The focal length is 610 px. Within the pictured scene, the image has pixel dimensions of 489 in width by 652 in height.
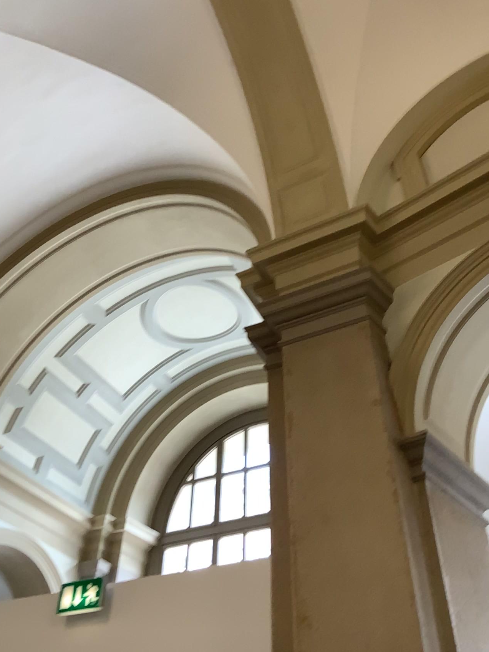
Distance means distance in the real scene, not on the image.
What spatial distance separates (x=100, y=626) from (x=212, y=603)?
874 mm

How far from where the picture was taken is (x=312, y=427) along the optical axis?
3219mm

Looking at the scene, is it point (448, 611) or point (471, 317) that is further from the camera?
point (471, 317)

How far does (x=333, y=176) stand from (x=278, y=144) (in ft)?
1.80

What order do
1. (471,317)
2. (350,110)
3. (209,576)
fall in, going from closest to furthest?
(471,317), (209,576), (350,110)

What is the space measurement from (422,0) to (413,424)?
2925 mm

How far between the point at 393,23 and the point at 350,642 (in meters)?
3.91

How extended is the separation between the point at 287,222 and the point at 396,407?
173 cm

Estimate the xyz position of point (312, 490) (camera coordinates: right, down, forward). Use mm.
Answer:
(333, 800, 2990)

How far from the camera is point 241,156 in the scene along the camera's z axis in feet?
15.5

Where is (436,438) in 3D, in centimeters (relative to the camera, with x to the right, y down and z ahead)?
(112, 66, 357)

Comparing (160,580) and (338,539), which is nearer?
(338,539)

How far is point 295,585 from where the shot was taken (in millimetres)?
2739

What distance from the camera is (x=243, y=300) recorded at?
14.8 feet

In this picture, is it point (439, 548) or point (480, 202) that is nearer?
point (439, 548)

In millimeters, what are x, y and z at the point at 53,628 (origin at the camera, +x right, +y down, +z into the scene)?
(-1353, 2149, 4382)

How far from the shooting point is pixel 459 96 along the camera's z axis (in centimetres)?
415

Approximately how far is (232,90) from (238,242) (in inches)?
45.5

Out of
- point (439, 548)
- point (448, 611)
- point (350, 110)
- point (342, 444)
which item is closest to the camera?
point (448, 611)

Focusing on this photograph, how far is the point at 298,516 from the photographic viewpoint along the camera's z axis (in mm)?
2950

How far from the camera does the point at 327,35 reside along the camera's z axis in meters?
4.36

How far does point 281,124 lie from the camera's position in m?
4.54

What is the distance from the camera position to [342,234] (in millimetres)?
3938
